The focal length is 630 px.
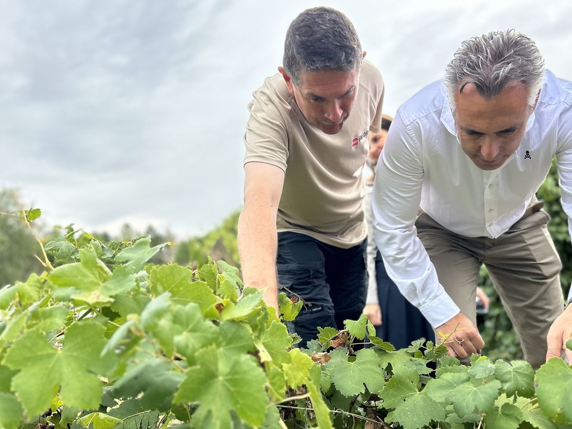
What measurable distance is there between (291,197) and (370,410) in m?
1.71

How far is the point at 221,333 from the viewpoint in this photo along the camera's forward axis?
3.57 ft

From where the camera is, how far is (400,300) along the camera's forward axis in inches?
186

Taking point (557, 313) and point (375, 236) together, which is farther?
point (557, 313)

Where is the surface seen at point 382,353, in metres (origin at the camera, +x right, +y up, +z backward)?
(0.27, -0.39, -1.78)

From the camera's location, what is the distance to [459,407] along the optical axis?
139 cm

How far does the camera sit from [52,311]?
1.12m

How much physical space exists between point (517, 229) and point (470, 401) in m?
2.21

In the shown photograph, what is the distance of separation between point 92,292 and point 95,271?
2.0 inches

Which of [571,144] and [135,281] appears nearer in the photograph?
[135,281]

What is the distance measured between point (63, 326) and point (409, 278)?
1875 mm

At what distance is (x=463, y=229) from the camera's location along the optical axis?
128 inches

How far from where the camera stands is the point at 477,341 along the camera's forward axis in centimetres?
253

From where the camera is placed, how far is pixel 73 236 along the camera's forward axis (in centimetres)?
189

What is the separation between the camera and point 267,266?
2.09 meters

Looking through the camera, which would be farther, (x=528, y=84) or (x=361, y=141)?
(x=361, y=141)

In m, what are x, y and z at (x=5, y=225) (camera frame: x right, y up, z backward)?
(-17.77, -0.67, -40.08)

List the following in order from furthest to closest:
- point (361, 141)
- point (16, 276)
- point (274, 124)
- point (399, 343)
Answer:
point (16, 276) > point (399, 343) > point (361, 141) > point (274, 124)

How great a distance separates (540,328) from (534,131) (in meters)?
1.43

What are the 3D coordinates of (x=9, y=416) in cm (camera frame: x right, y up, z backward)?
(-46, -34, -105)

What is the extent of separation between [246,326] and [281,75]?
211 centimetres

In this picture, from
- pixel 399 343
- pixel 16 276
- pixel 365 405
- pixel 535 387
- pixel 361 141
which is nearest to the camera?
pixel 535 387

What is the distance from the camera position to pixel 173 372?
101 cm
